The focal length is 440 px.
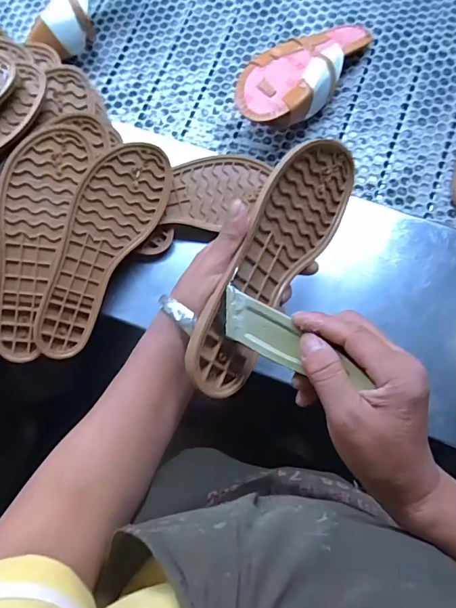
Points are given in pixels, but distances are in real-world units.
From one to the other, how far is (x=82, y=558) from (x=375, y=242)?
434mm

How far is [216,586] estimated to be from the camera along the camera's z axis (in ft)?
0.657

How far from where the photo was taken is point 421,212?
0.538m

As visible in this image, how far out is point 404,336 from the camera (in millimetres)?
490

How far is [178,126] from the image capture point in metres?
0.581

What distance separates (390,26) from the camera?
58.7 cm

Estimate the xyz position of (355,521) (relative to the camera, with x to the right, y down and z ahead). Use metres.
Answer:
(0.079, 0.135, 0.273)

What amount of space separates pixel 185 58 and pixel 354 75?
22.9cm

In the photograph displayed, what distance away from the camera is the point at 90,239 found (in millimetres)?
477

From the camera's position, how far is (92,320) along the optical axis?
19.34 inches

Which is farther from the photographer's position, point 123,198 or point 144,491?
point 123,198

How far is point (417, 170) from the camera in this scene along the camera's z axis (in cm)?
54.8

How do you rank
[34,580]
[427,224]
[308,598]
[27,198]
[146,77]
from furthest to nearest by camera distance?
[146,77]
[427,224]
[27,198]
[34,580]
[308,598]

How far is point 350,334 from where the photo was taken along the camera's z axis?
26.6cm

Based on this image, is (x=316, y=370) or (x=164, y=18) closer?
(x=316, y=370)

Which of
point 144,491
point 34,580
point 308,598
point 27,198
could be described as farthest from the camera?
point 27,198

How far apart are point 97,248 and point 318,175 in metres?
0.247

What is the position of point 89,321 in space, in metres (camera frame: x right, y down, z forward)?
(-0.154, 0.019, 0.490)

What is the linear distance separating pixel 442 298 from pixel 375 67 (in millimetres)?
321

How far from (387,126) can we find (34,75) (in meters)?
0.423

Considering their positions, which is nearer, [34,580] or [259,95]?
[34,580]

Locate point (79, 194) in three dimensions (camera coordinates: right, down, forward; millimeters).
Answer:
(-156, -115, 463)

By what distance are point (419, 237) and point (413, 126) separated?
0.157 meters
